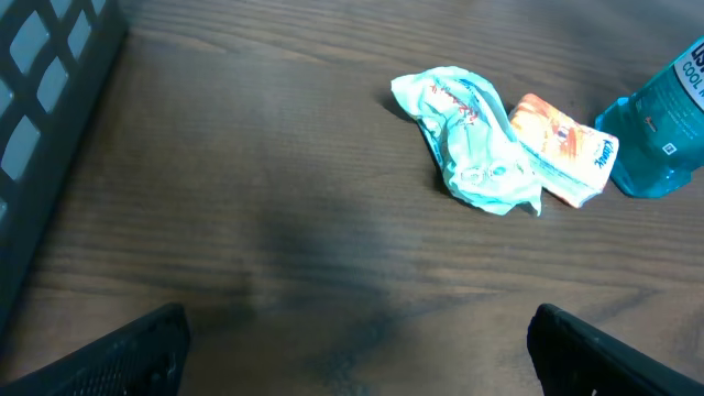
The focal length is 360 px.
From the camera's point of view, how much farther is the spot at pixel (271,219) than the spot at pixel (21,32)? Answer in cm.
6.5 cm

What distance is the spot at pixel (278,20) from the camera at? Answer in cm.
28.6 cm

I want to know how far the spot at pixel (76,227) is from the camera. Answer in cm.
17.8 cm

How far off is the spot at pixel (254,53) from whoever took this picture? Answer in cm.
26.2 cm

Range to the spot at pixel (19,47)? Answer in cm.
13.5 cm

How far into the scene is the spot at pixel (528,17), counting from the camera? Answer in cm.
36.0 cm

